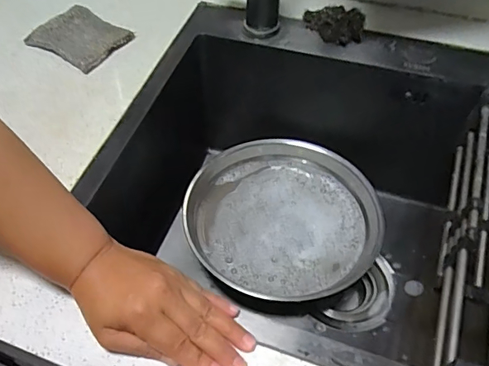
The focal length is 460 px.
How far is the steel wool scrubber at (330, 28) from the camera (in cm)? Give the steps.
Edges: (302, 19), (364, 29)
Real size ≈ 7.9 cm
Size in pixels = √((364 − 302)² + (29 − 19)²) = 63 px
Depth = focal length × real size / size in pixels = 460 × 7.9 / 63 = 57.7 cm
